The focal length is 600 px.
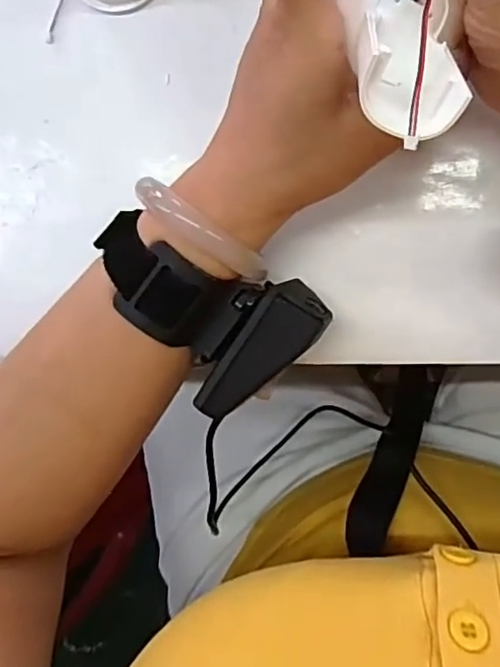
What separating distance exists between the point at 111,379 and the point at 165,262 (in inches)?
2.24

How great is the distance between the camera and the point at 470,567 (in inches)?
9.35

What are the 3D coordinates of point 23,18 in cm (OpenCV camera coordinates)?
(-12.5, -17.4, 31.9)

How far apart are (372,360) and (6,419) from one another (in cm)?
16.1

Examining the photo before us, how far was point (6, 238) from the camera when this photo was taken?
0.342 m

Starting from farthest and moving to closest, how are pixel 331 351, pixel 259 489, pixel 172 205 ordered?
pixel 259 489 > pixel 331 351 > pixel 172 205

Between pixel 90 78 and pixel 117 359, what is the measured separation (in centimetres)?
16.2

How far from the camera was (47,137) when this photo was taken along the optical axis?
1.089ft

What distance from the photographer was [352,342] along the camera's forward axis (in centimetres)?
28.5

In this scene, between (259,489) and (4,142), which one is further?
(259,489)

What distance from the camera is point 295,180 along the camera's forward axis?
0.756 feet

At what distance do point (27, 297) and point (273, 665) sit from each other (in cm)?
22.0

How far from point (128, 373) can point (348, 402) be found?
272mm

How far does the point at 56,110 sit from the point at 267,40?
6.36 inches

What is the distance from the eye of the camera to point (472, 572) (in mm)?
235

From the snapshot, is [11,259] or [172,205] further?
[11,259]

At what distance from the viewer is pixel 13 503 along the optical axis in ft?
0.930

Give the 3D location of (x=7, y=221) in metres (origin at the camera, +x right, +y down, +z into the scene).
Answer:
(-0.132, -0.064, 0.338)

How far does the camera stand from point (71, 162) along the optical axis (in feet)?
1.094

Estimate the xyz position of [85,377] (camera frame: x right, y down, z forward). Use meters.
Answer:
(-0.069, 0.016, 0.274)

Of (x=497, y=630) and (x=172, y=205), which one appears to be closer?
(x=497, y=630)

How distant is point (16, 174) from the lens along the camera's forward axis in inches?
13.23

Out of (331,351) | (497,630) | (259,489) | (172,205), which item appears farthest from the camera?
(259,489)
